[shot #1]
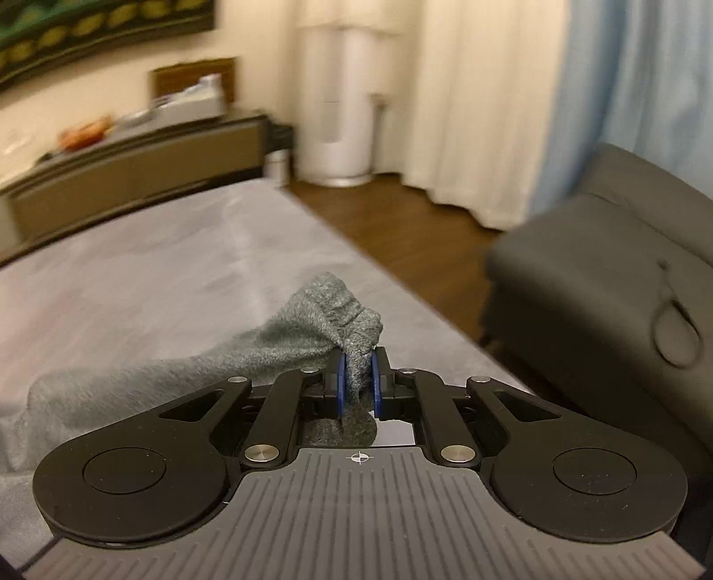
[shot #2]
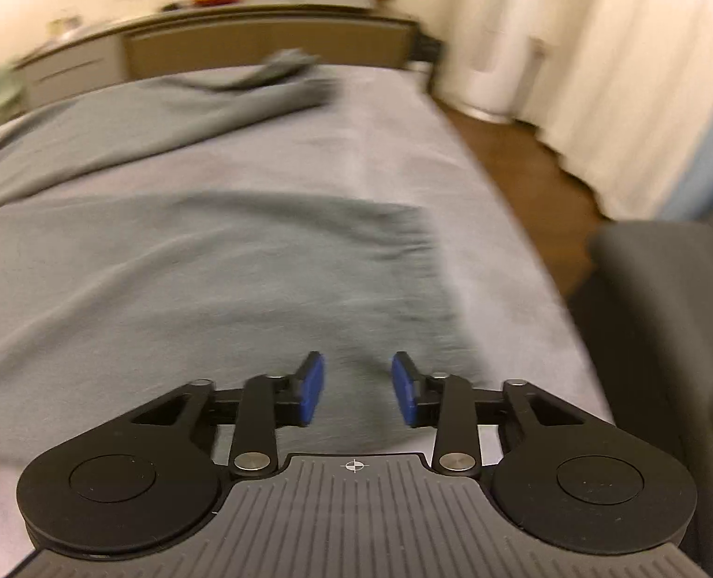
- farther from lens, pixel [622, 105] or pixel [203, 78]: Pixel [622, 105].
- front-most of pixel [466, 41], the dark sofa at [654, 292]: The dark sofa at [654, 292].
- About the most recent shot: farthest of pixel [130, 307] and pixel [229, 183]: Pixel [229, 183].
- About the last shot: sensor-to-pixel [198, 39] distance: 0.9 m.
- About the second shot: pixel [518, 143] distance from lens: 1.4 m.
